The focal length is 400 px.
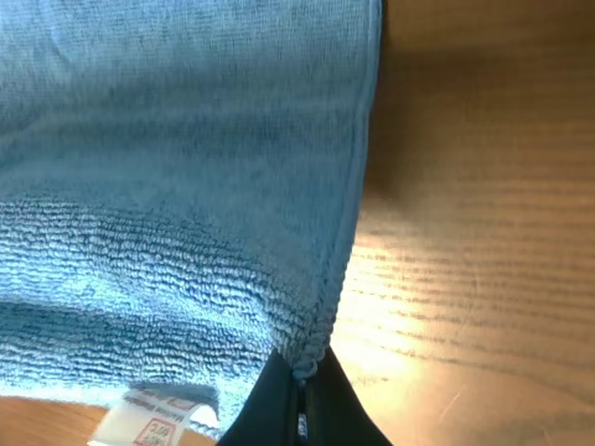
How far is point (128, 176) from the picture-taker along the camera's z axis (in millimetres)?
153

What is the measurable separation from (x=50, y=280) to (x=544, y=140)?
0.176 metres

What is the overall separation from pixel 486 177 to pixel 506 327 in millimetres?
59

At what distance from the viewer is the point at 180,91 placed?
0.512 ft

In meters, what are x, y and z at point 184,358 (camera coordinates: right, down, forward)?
(-0.039, 0.047, 0.139)

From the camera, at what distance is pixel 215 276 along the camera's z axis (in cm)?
11.8

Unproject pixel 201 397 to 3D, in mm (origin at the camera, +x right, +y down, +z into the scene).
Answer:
(-35, 63, 145)

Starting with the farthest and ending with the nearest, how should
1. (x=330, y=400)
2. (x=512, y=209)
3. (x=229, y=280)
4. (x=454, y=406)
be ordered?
(x=454, y=406) → (x=512, y=209) → (x=229, y=280) → (x=330, y=400)

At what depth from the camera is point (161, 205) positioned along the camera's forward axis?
5.46 inches

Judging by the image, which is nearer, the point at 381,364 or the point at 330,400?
the point at 330,400

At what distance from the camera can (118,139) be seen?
0.532 ft

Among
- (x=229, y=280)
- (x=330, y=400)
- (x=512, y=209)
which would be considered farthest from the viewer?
(x=512, y=209)

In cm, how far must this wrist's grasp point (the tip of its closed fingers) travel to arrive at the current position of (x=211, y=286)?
3.7

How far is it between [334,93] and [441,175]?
4.7cm

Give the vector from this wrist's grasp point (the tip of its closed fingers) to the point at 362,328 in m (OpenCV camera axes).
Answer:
(0.029, 0.011, 0.078)

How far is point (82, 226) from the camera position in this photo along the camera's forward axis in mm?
139

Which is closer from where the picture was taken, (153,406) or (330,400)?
(330,400)

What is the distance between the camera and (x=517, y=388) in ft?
0.517

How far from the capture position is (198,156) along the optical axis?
15.0 cm

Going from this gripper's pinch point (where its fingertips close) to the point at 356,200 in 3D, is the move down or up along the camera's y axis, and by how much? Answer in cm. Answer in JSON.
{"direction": "up", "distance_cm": 4.2}

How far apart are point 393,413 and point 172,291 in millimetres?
120

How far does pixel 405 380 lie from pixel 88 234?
0.140 m

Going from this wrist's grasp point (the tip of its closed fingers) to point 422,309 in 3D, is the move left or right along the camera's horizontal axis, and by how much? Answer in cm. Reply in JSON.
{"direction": "right", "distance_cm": 5.0}

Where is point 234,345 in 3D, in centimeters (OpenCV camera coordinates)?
(-2.0, 3.9, 12.8)

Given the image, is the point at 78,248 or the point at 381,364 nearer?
the point at 78,248

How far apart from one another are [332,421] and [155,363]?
102 mm

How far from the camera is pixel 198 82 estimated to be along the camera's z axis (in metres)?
0.153
